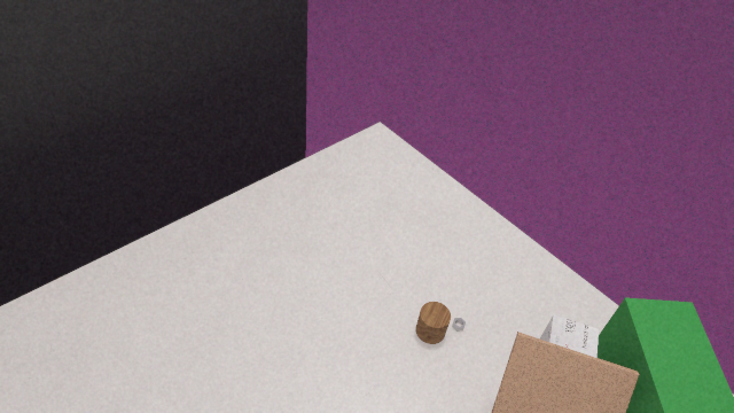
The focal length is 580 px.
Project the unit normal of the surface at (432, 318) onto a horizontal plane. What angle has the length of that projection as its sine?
0 degrees
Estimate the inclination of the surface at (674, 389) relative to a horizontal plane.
0 degrees
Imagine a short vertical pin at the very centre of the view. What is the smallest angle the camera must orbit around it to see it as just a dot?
44 degrees
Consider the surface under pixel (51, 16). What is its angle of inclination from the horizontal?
90 degrees
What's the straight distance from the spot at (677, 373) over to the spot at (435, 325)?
8.6 inches
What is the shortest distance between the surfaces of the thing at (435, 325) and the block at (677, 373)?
5.6 inches
